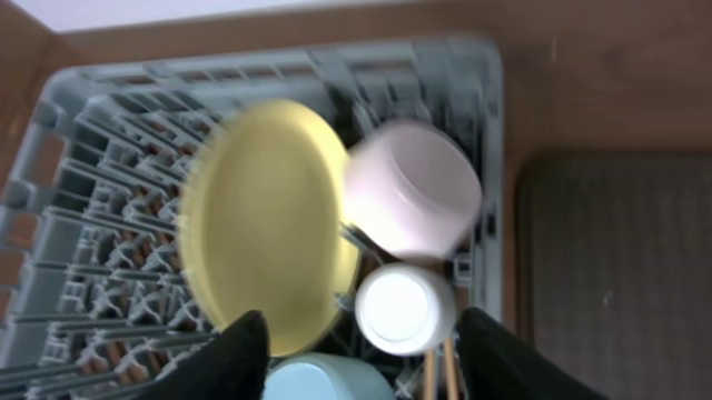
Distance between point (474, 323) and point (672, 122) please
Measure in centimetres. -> 37.5 cm
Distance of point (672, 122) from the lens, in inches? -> 13.2 in
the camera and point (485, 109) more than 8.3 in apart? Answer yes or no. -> yes
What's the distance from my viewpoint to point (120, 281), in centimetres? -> 41.6 cm
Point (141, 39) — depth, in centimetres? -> 54.8 cm
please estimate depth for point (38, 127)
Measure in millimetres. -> 400 mm
